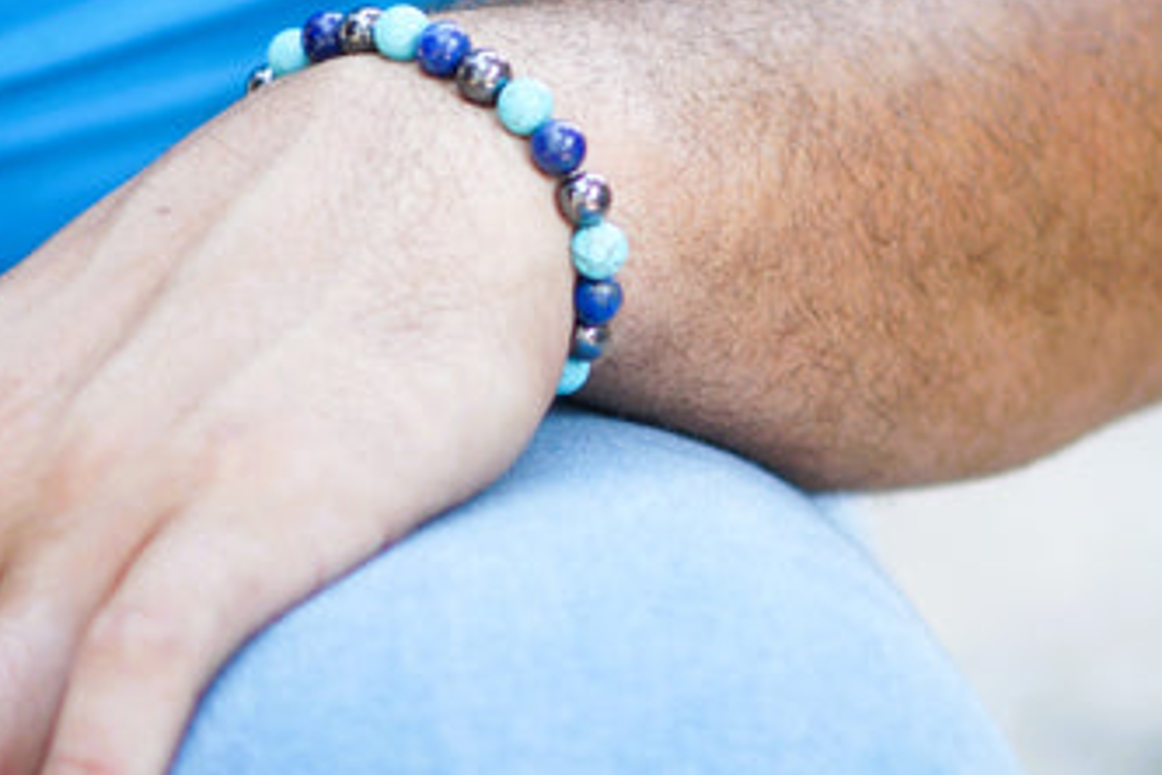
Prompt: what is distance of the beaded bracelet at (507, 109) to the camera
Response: 57.4 cm.

